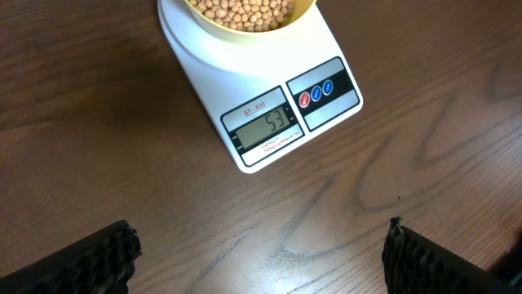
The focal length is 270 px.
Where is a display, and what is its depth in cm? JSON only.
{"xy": [272, 122], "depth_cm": 25.5}
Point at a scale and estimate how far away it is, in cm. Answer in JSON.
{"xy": [278, 91], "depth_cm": 25.5}
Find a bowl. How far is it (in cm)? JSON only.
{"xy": [229, 35], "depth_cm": 20.0}
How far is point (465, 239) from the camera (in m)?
0.308
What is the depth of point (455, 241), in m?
0.305
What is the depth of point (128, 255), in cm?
9.5
